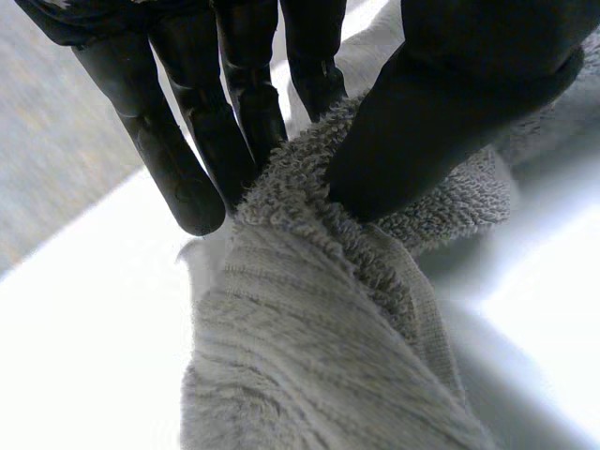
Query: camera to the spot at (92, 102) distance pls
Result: around 0.555 meters
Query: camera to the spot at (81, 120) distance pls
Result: around 0.556 meters
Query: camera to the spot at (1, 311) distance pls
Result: around 0.460 meters
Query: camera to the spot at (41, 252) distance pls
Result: around 0.553 meters
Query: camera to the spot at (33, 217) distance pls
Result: around 0.569 meters
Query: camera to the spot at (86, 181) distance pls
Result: around 0.587 meters
